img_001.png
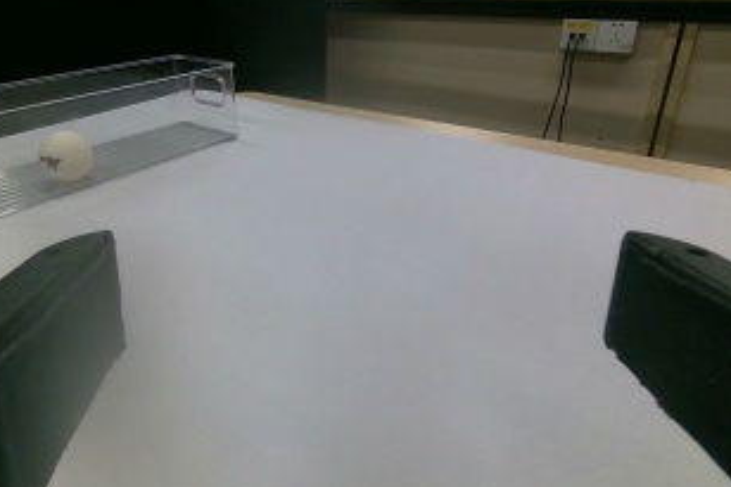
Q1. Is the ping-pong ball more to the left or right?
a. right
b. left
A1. b. left

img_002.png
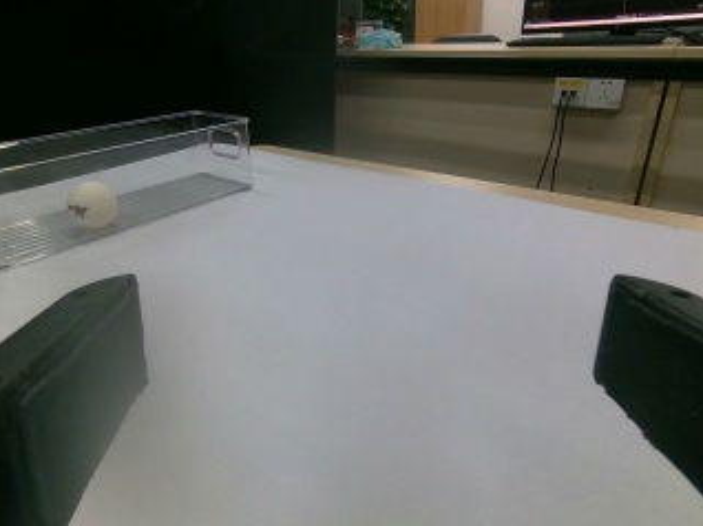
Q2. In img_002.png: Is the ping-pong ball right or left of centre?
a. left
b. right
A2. a. left

